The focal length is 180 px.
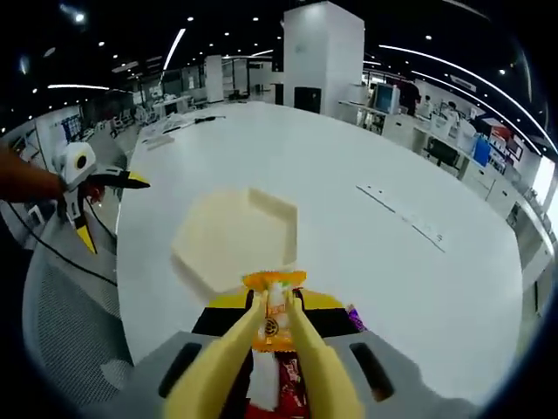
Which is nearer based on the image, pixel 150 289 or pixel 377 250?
pixel 150 289

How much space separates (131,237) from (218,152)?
16.59 inches

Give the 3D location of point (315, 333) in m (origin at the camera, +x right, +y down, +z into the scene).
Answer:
(0.015, 0.049, 0.061)

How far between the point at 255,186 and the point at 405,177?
0.496m

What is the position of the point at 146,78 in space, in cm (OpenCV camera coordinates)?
(-438.1, -443.3, 376.5)

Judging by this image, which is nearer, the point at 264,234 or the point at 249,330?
the point at 249,330

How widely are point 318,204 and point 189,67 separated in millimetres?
6987

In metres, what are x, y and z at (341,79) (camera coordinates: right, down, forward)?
(1.052, -2.120, 2.315)

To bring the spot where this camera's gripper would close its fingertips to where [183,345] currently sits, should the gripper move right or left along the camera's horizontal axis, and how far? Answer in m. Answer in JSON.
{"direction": "left", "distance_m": 0.047}

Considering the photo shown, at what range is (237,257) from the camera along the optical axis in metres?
0.282

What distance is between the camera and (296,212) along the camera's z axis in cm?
31.6

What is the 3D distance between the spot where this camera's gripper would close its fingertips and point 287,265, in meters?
0.117

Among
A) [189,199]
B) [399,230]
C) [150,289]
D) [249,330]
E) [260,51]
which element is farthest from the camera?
[260,51]

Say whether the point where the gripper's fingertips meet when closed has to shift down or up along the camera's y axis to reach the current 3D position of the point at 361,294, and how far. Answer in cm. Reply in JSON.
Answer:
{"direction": "down", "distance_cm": 7.0}

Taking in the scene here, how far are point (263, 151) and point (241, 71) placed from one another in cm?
665.5

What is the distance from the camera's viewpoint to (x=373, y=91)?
5.999 ft

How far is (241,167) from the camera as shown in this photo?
0.518 metres

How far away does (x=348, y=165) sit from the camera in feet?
1.777

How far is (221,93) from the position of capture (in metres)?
5.256

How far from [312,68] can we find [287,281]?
3.202 metres

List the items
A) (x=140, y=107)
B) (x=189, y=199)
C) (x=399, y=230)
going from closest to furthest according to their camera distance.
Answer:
1. (x=399, y=230)
2. (x=189, y=199)
3. (x=140, y=107)

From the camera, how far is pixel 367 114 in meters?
2.838

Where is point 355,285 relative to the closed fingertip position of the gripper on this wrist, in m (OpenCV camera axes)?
(0.108, 0.059, 0.117)

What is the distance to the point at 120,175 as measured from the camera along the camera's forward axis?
253 millimetres

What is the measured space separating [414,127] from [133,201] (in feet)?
8.156

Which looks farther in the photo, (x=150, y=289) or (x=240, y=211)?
(x=240, y=211)

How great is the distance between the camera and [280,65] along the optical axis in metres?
2.766
